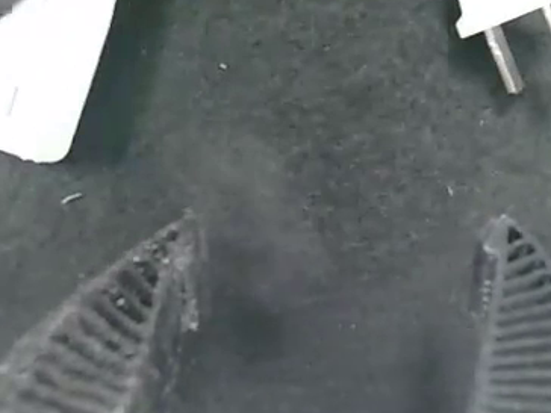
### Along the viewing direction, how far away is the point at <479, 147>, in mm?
152 mm.

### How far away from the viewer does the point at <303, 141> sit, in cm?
15.0 cm.

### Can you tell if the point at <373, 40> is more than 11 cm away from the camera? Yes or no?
Yes.

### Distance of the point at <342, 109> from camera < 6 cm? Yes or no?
No.

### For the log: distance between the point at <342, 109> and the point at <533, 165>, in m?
0.044 m.

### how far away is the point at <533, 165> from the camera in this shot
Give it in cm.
15.3 cm.

